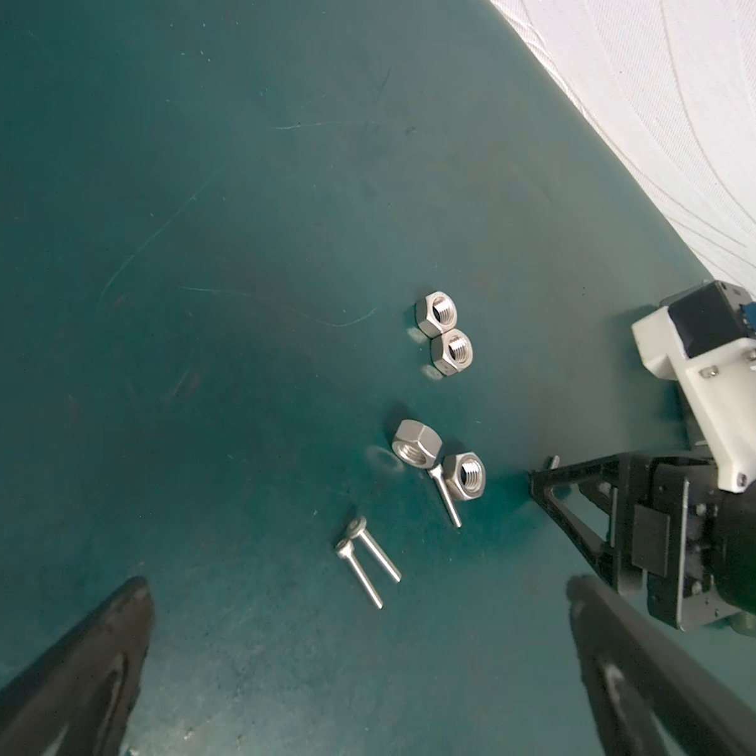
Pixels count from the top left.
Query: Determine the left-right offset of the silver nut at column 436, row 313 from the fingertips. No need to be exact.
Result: 5 cm right
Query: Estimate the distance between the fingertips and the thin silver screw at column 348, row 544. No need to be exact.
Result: Approximately 11 cm
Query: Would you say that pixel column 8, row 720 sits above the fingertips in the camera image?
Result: No
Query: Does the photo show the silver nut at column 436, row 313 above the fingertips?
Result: Yes
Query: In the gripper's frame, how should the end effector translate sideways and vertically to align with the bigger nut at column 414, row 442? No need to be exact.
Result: 3 cm right, then 4 cm down
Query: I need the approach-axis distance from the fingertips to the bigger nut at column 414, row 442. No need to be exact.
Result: Approximately 11 cm
